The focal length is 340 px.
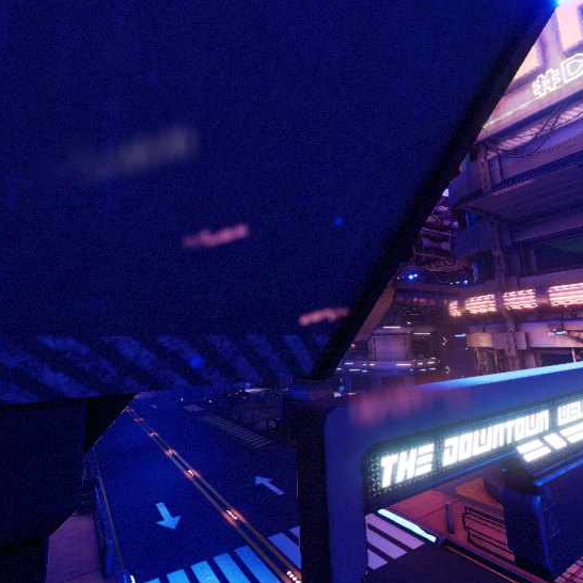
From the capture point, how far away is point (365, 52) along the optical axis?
218 centimetres

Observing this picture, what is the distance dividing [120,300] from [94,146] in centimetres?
112

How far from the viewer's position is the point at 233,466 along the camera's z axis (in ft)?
73.0

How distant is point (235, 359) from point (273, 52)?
8.69ft

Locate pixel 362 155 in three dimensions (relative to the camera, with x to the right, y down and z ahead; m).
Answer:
(0.55, -1.06, 2.65)

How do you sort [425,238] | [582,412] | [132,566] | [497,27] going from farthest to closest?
1. [425,238]
2. [132,566]
3. [582,412]
4. [497,27]

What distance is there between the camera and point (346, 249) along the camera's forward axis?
3215 mm

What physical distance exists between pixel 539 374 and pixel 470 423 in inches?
49.0

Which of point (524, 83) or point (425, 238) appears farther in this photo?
point (425, 238)

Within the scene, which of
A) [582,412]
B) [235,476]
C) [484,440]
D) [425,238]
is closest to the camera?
[484,440]

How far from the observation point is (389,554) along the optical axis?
13.0 metres

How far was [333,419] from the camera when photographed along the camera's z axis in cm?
203

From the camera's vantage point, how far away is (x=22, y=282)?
2.14 m

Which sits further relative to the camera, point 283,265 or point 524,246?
point 524,246

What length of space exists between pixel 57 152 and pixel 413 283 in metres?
35.5

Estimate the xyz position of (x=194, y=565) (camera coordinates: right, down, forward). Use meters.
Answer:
(-3.50, 9.83, 12.45)

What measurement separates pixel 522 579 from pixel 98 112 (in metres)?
16.3

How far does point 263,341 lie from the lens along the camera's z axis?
352cm

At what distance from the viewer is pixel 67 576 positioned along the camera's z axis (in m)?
11.6

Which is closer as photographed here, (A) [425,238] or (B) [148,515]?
(B) [148,515]

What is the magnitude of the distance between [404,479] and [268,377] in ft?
6.36

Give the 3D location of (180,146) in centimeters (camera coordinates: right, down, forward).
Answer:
(-68, -89, 205)

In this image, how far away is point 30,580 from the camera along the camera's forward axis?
9.93 feet
